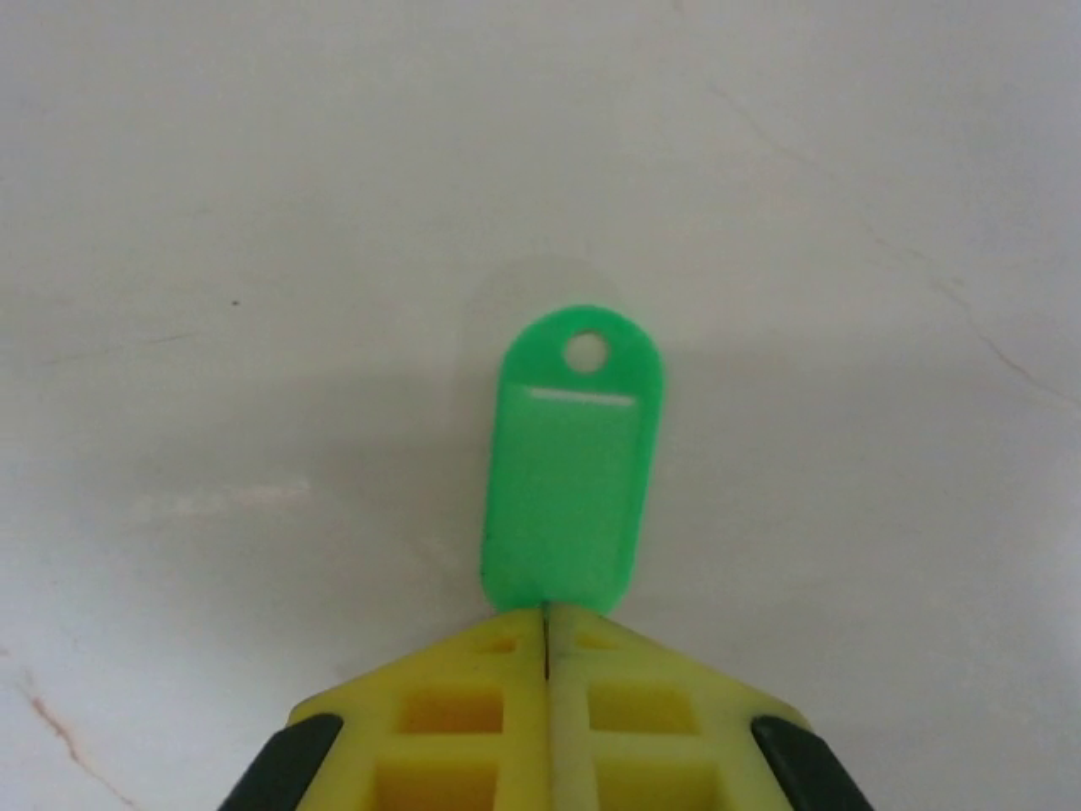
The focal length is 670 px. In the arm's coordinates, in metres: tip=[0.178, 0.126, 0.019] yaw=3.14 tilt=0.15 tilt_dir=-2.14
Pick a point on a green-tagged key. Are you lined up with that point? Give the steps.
Green-tagged key: pixel (570, 473)
Where the gripper would land: (543, 618)
Offset right in the picture: about 0.004 m
Offset up in the picture: about 0.024 m
Picture right, in the arm's axes = (cos(yaw), sin(yaw)) = (cos(3.14), sin(3.14)) = (-1.000, 0.002)
Picture up, in the arm's axes = (-sin(yaw), cos(yaw)) = (-0.002, -1.000)
Move = offset right * picture right + offset up * picture up = 0.004 * (-1.000, 0.002) + 0.024 * (-0.002, -1.000) = (-0.004, -0.024) m
New position = tip + move = (0.178, 0.126) + (-0.004, -0.024) = (0.174, 0.102) m
Length of the move = sqrt((-0.004)^2 + (-0.024)^2) = 0.024 m
Lined up (within 0.02 m)? 0.024 >= 0.02, so no
